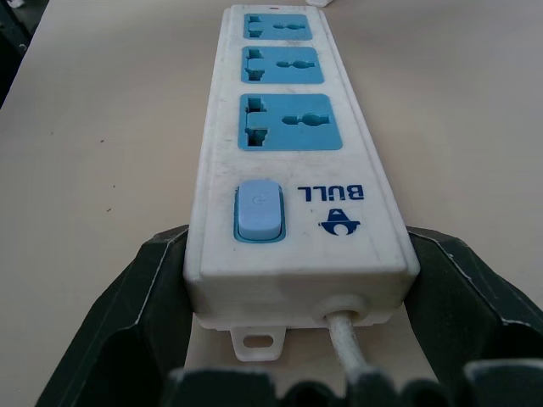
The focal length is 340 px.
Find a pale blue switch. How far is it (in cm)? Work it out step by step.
Position in the image: (257, 211)
Endpoints: (237, 210), (281, 210)
Span in pixels = 281 - 237 = 44 px
Real span ≈ 1.0 cm
Distance = focal length * real span / span in pixels = 340 * 1.0 / 44 = 7.7 cm
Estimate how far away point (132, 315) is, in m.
0.06
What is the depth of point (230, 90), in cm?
12.2
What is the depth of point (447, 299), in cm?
6.8
